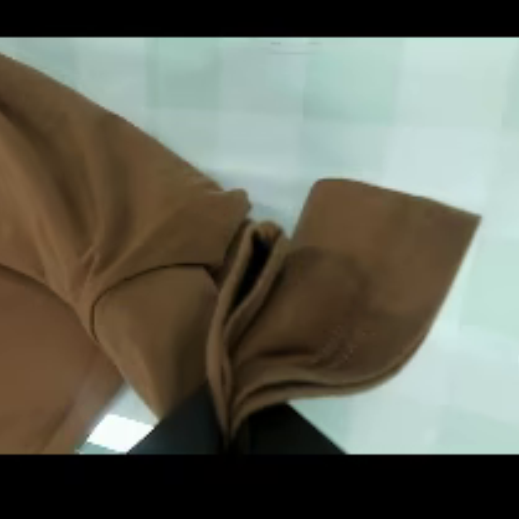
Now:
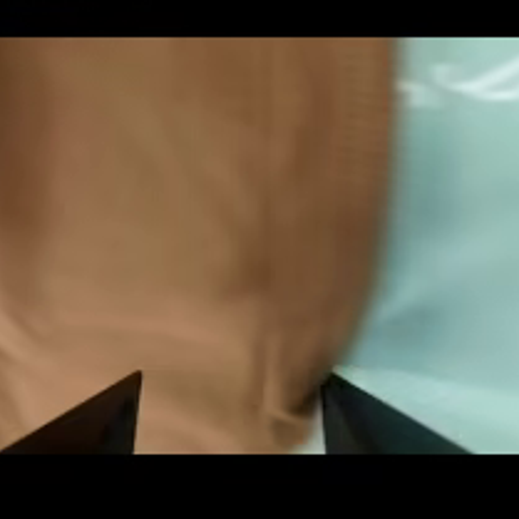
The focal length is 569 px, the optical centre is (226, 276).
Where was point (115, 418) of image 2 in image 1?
on the gripper
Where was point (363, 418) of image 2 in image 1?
on the gripper
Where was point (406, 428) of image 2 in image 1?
on the gripper
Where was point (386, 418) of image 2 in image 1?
on the gripper
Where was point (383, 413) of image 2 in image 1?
on the gripper
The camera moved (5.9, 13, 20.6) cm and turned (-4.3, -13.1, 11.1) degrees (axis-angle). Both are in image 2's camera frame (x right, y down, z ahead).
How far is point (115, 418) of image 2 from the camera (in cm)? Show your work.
Same point in image 1: it moves with the camera, so can't triangulate
Depth ≈ 16.0 cm
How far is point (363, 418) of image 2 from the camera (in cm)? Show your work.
Same point in image 1: it moves with the camera, so can't triangulate
Depth ≈ 15.7 cm
